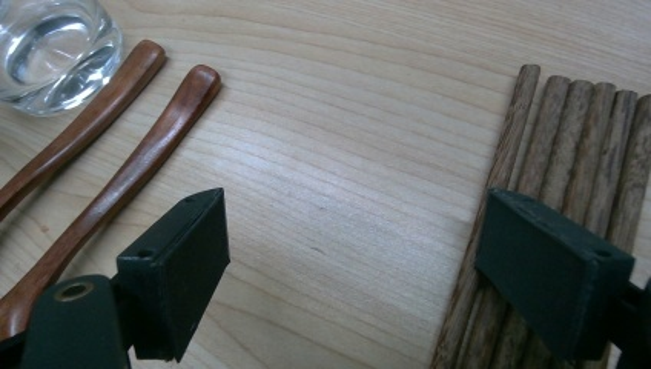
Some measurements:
What's the range from the camera to point 303,208? No need to be exact. Reply in plain English.
The distance between the camera and point 303,208 comes out to 0.12 m.
What is the depth value of point 294,149? No need to be exact. Reply in plain English.
The range from the camera to point 294,149 is 0.13 m.
i need the depth for point 40,255
No need to be exact. Reply in plain English.
Point 40,255 has a depth from the camera of 0.13 m.
please estimate depth for point 485,234
No need to be exact. Reply in plain English.
Point 485,234 lies at roughly 0.09 m from the camera.
Given point 169,99 and point 68,259, return the one closer to the camera. Reply in plain English.
From the camera's viewpoint, the closer of point 169,99 and point 68,259 is point 68,259.
Find the depth of point 429,96. No need to be exact. Reply in plain English.
The range from the camera to point 429,96 is 0.13 m.
